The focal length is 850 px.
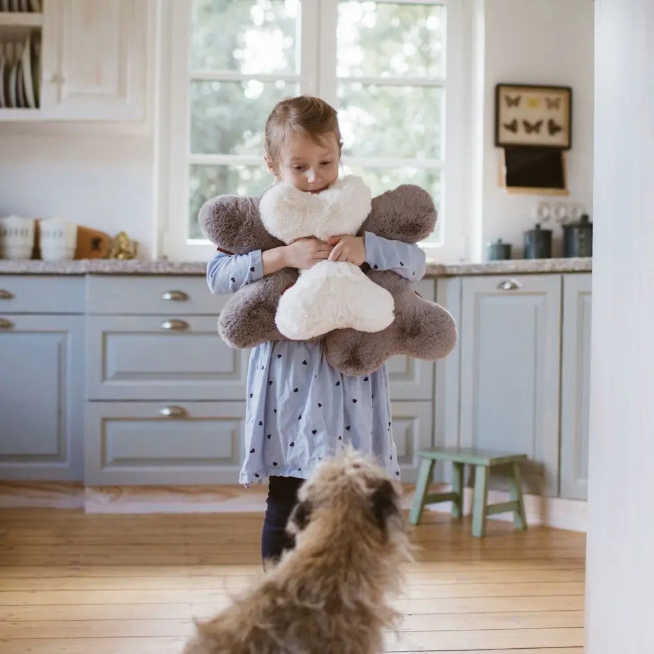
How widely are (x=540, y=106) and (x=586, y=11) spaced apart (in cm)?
44

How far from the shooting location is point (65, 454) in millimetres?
3094

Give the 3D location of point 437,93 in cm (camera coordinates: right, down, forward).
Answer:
(47, -100, 365)

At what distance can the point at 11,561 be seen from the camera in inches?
94.8

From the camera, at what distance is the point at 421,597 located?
2102 millimetres

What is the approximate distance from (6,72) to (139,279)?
3.59 feet

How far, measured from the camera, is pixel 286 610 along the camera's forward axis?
2.92 ft

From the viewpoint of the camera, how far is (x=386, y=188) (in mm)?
3600

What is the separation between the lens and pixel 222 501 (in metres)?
3.12

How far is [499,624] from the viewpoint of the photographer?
1.90 meters

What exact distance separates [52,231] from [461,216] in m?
1.66

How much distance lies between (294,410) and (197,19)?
2565 mm

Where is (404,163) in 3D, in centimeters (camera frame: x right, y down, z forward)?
(33, -69, 362)

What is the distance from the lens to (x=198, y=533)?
2787 mm

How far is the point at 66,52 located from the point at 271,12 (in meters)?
0.87

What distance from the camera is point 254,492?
10.3 ft

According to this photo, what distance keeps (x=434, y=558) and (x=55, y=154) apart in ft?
7.38

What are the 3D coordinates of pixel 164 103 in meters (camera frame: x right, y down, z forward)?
(-0.68, -0.93, 3.55)

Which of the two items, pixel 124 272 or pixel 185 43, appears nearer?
pixel 124 272

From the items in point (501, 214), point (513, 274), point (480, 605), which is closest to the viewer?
point (480, 605)

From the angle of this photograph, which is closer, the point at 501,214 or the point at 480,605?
the point at 480,605

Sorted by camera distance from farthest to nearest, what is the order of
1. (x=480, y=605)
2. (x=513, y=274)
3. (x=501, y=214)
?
(x=501, y=214) → (x=513, y=274) → (x=480, y=605)

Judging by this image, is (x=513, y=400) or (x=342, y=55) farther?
(x=342, y=55)
